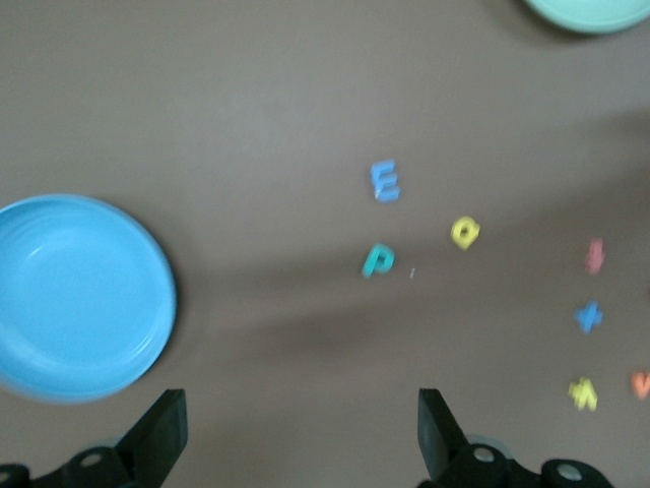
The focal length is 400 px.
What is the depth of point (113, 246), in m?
0.383
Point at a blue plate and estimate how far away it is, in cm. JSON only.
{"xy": [88, 294], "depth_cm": 39.0}
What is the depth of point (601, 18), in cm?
38.3
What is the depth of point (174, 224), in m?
0.391
